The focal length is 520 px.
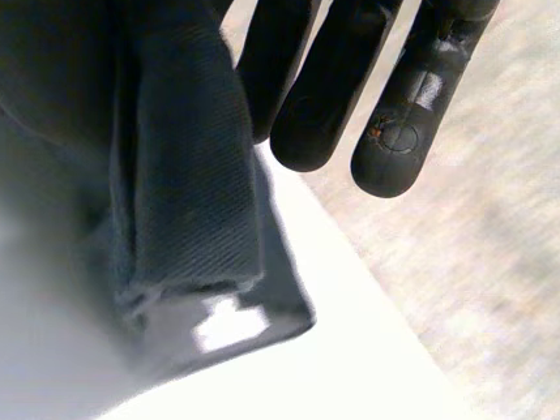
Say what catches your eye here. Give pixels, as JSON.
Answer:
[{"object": "garment", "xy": [170, 159]}]

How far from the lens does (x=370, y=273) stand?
0.636 m

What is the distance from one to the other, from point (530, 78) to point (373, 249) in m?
0.249

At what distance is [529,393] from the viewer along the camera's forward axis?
1.972 feet

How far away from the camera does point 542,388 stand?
1.955 ft

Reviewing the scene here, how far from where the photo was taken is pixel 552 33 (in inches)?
20.98

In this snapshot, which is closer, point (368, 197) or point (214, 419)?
point (214, 419)

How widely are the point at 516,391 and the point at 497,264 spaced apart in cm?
14.6

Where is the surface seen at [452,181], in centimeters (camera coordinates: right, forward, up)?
(19.0, 59.0, 3.2)

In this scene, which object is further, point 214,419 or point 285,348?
point 285,348

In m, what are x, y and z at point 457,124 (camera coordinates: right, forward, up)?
(0.193, 0.578, 0.094)

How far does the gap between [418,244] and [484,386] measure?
17.6 cm

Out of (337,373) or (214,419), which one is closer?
(214,419)

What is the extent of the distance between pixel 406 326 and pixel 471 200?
0.165m

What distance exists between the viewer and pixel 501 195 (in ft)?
1.888

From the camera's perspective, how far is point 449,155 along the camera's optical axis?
0.586m

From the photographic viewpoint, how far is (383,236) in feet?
2.057

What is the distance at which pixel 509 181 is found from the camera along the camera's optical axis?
1.872ft
